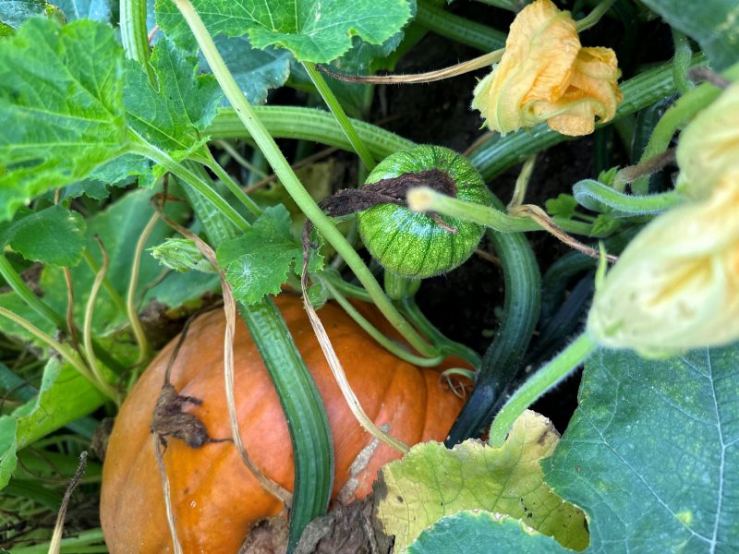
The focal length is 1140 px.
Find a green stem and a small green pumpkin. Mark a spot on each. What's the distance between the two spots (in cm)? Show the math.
Green stem: at (307, 128), depth ≈ 69.3 cm
Small green pumpkin: at (420, 230), depth ≈ 63.3 cm
Gap in the image plane ≈ 9.3 cm
Depth gap = 69.3 - 63.3 = 6.0 cm
Straight-line distance = √(gap in the image plane² + depth gap²) = √(9.3² + 6.0²) = 11.1 cm
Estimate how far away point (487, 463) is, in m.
0.62
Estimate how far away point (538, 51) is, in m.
0.59
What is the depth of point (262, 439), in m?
0.67
